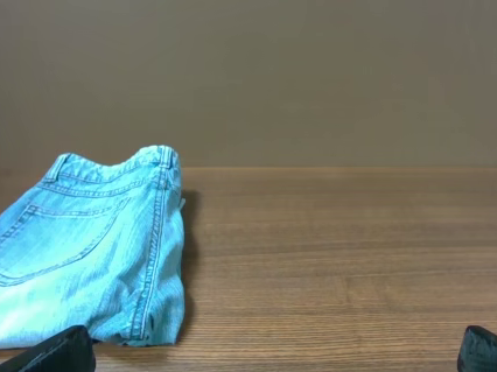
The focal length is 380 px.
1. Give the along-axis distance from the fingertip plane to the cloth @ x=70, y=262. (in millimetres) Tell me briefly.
Still 215 mm.
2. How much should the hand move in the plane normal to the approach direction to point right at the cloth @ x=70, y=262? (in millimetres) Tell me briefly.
Move the gripper 190 mm left and 121 mm down.
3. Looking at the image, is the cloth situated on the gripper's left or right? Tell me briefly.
Looks like left.
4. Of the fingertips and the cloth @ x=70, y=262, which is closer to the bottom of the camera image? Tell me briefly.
The fingertips are nearer the bottom of the camera image than the cloth @ x=70, y=262.
